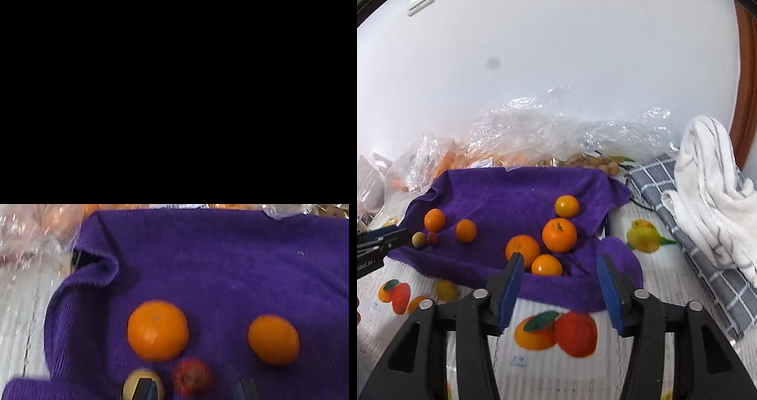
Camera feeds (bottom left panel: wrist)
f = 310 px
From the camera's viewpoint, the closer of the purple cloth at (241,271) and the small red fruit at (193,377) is the small red fruit.
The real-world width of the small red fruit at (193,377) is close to 2.3cm.
